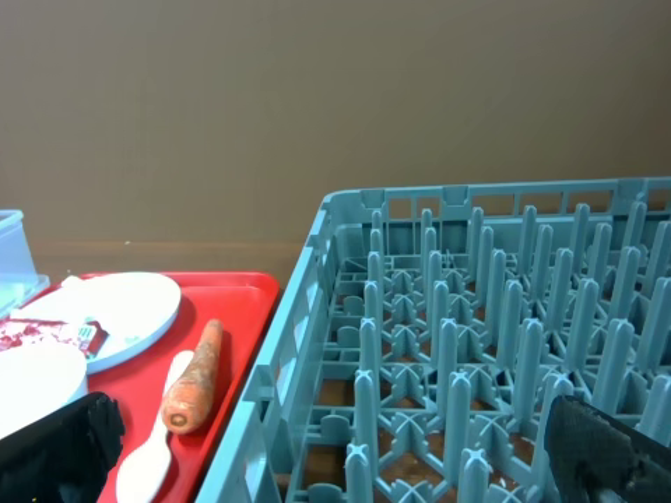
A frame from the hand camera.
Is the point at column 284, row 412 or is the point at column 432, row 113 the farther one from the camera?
point at column 432, row 113
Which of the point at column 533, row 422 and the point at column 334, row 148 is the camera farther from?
point at column 334, row 148
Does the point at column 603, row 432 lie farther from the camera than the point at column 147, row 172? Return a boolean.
false
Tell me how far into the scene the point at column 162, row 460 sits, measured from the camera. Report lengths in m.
0.312
